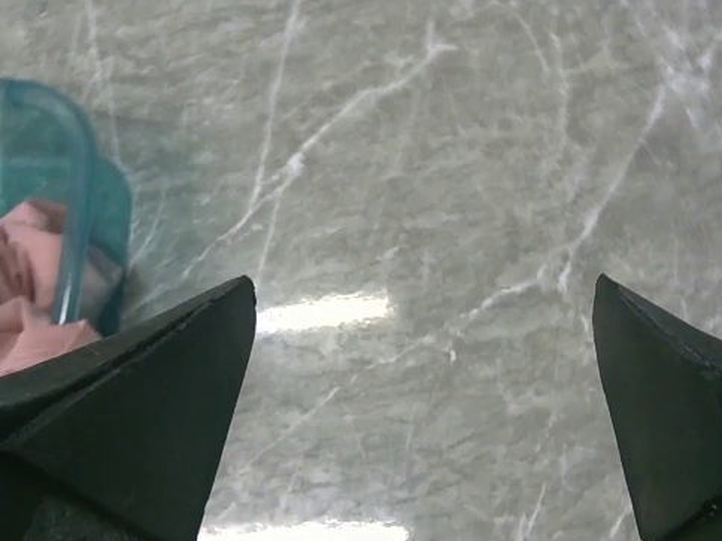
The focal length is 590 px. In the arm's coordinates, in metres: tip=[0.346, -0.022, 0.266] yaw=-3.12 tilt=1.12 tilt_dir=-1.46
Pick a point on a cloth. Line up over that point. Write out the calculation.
Cloth: at (6, 334)
Spot straight below the gripper: (505, 335)
Error right in the picture ≈ -0.332 m
Error up in the picture ≈ -0.001 m
Picture right, in the arm's axes = (cos(yaw), sin(yaw)) = (cos(-3.12), sin(-3.12)) = (-1.000, -0.022)
Picture up, in the arm's axes = (-sin(yaw), cos(yaw)) = (0.022, -1.000)
Move = error right * picture right + error up * picture up = -0.332 * (-1.000, -0.022) + (-0.001) * (0.022, -1.000) = (0.332, 0.008) m
Target = tip + move = (0.346, -0.022) + (0.332, 0.008) = (0.678, -0.014) m
Length of the move = sqrt(0.332^2 + 0.008^2) = 0.332 m
Lined up before moving (within 0.02 m)? 0.332 >= 0.02, so no
